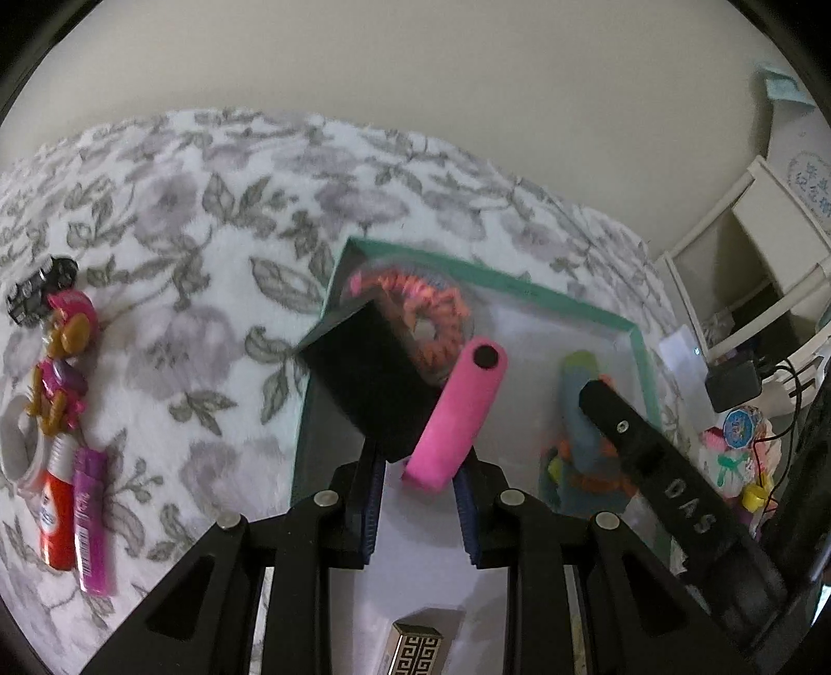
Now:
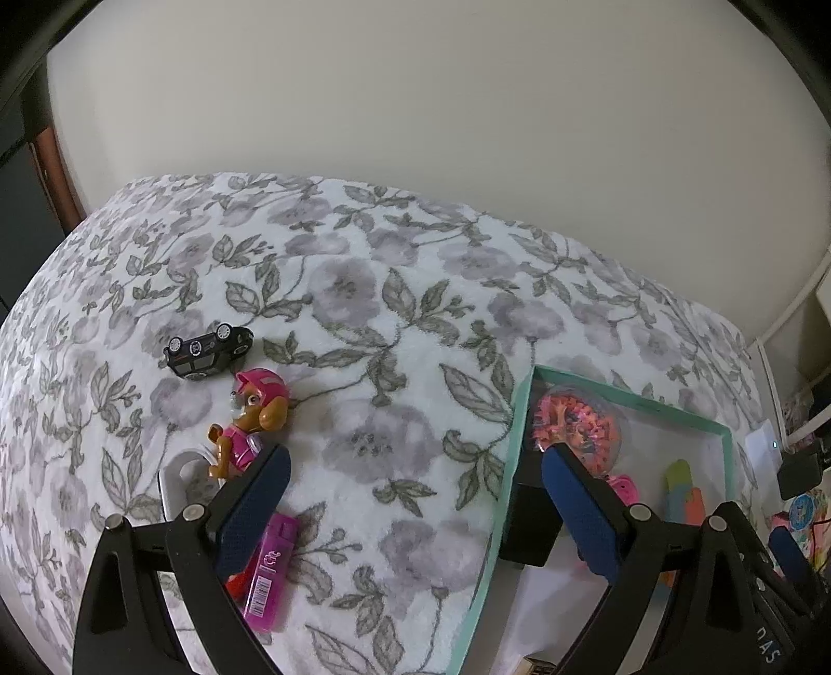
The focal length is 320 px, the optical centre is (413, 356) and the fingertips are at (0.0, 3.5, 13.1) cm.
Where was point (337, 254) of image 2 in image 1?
[168, 173]
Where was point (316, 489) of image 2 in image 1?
[118, 414]
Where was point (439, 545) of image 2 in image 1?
[246, 472]
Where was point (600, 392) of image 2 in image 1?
[446, 267]
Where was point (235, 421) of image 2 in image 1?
[47, 352]
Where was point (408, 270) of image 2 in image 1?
[233, 173]
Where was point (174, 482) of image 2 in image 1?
[11, 434]
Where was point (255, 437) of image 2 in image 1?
[60, 363]
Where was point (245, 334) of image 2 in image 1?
[66, 263]
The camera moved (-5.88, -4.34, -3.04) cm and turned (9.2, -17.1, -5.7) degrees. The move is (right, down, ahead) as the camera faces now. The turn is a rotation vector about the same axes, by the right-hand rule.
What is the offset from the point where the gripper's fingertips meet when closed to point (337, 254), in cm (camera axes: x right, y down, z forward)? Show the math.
Same point in image 1: (168, 173)
Lens distortion: too large to triangulate
Depth ≈ 27.7 cm
Right of the camera ≈ -7.0 cm
Down from the camera ≈ -9.4 cm
From the fingertips = (right, down, depth) - fingertips = (-7.0, -9.4, 27.7) - (0.0, 3.5, 13.1) = (-7.0, -12.9, 14.6) cm
If I closed now, would that point be between the fingertips? no
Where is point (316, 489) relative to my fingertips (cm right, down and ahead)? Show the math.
Same point in image 1: (118, 414)
Lens distortion: too large to triangulate
Depth ≈ 17.5 cm
Right of the camera ≈ -5.9 cm
Down from the camera ≈ 8.0 cm
From the fingertips = (right, down, depth) - fingertips = (-5.9, 8.0, 17.5) - (0.0, 3.5, 13.1) = (-5.9, 4.5, 4.4) cm
If I closed now, would that point be between the fingertips? no
